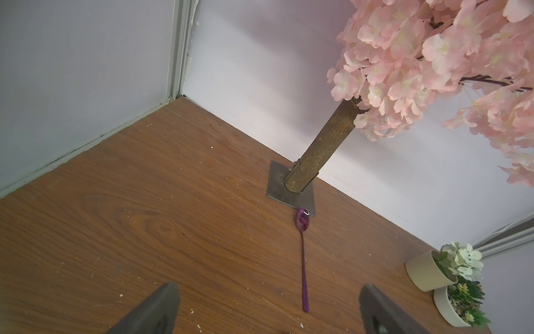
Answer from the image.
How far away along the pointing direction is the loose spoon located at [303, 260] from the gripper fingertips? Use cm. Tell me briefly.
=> 23 cm or so.
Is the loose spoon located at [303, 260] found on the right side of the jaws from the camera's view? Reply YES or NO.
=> YES
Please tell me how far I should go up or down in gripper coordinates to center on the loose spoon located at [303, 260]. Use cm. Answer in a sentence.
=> It's 24 cm down in the gripper's frame.
